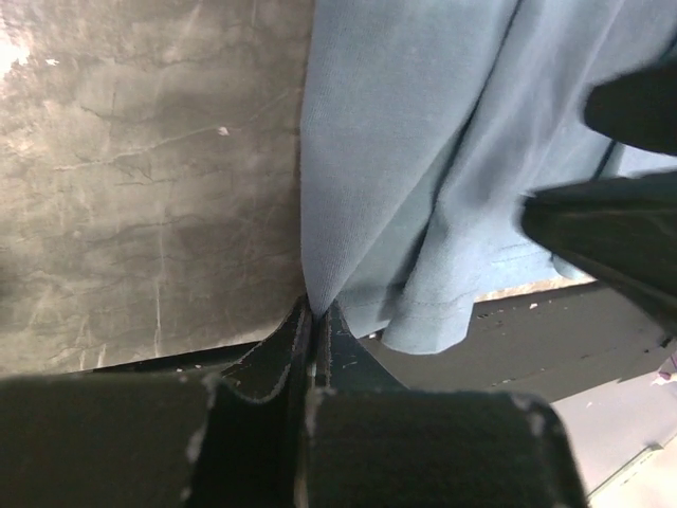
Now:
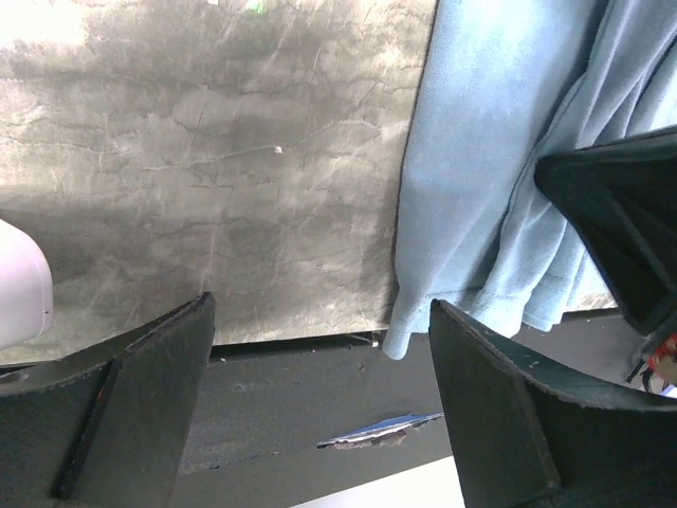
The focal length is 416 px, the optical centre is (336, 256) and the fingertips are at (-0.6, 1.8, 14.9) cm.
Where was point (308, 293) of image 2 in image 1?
[286, 290]
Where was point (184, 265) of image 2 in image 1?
[131, 273]
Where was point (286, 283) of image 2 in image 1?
[258, 281]
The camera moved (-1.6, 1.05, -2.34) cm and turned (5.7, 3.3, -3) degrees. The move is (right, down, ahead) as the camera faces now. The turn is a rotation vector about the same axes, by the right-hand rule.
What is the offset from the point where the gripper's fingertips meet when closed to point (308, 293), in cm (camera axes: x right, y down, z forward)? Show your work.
Same point in image 1: (286, 290)
Lens distortion: small
Without the rotation = (286, 290) rotated by (-5.7, -3.3, 3) degrees = (258, 329)
Parallax in x = 258 − 308 = -50 px
Pixels from centre = 258 − 336 = -78 px
Depth = (focal length × move right − pixels from centre × move ahead) / parallax = (416 × (-1.6) − (-78) × (-2.34)) / (-50) = (-665.6 − 182.52) / (-50) = -848.12 / (-50) = 17.0 cm
Right of the camera = (x − centre x) × depth / focal length = (308 − 336) × 17.0 / 416 = -1.1 cm
Down from the camera = (y − centre y) × depth / focal length = (293 − 256) × 17.0 / 416 = 1.5 cm
From the fingertips = (right, down, depth) − fingertips = (-1.1, 1.5, 17.0) − (-0.6, 1.8, 14.9) = (-0.5, -0.3, 2.1) cm
Between the fingers? no
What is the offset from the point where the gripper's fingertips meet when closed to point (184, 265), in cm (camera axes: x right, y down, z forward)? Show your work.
Same point in image 1: (131, 273)
Lens distortion: small
Without the rotation = (131, 273) rotated by (-5.7, -3.3, 3) degrees = (97, 304)
Parallax in x = 97 − 184 = -87 px
Pixels from centre = 97 − 336 = -239 px
Depth = (focal length × move right − pixels from centre × move ahead) / parallax = (416 × (-1.6) − (-239) × (-2.34)) / (-87) = (-665.6 − 559.26) / (-87) = -1224.86 / (-87) = 14.1 cm
Right of the camera = (x − centre x) × depth / focal length = (184 − 336) × 14.1 / 416 = -5.2 cm
Down from the camera = (y − centre y) × depth / focal length = (265 − 256) × 14.1 / 416 = 0.3 cm
From the fingertips = (right, down, depth) − fingertips = (-5.2, 0.3, 14.1) − (-0.6, 1.8, 14.9) = (-4.6, -1.5, -0.8) cm
Between the fingers? maybe
